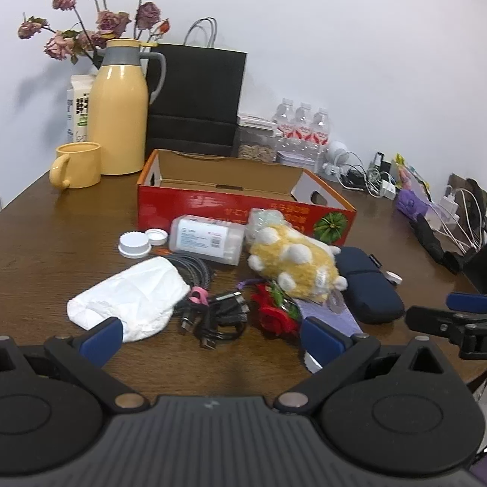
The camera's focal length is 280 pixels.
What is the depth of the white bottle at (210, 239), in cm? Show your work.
True size ≈ 8.4 cm
Opposite edges: (170, 232), (242, 246)
Size in pixels = √((242 - 170)² + (246 - 232)²) = 73 px
Depth = focal length · true size / size in pixels = 280 · 8.4 / 73 = 32.2 cm
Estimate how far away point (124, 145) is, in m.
0.554
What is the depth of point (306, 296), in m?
0.245
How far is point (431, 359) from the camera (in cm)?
6.7
